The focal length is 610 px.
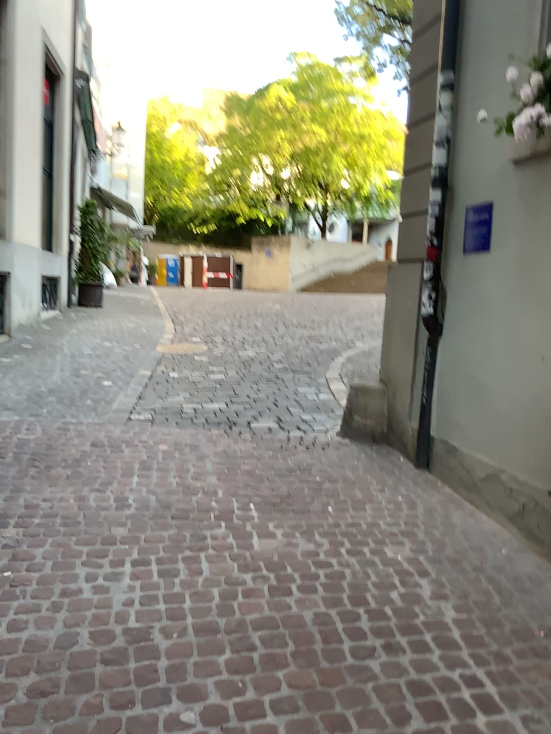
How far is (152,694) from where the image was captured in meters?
1.93

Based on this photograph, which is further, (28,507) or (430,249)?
(430,249)

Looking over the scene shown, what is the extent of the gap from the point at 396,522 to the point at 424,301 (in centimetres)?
154

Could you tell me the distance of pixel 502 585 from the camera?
2697mm

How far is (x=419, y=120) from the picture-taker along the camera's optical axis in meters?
4.28

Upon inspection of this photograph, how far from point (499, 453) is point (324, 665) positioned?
5.66ft

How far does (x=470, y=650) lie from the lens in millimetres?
2217

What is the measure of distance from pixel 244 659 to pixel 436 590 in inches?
37.3

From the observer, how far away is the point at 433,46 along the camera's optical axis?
4098 millimetres

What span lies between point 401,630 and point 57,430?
3129 millimetres

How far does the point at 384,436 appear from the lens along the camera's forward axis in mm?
4570

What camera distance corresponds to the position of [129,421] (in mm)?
4809

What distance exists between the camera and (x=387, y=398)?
4.55 metres

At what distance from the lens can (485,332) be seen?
3480mm

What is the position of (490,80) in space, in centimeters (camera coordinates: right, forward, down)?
(124, 348, -159)

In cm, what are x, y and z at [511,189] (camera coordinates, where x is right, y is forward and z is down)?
(127, 326, -91)

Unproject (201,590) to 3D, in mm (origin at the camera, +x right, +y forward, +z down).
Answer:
(-302, 2504, 953)

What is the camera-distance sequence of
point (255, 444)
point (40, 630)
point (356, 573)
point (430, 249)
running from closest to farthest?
point (40, 630), point (356, 573), point (430, 249), point (255, 444)

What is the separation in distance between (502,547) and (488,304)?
1326mm

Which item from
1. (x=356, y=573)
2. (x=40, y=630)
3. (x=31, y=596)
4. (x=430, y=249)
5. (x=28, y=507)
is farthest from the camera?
(x=430, y=249)

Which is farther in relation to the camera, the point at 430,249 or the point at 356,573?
the point at 430,249

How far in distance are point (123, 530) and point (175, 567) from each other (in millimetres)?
461
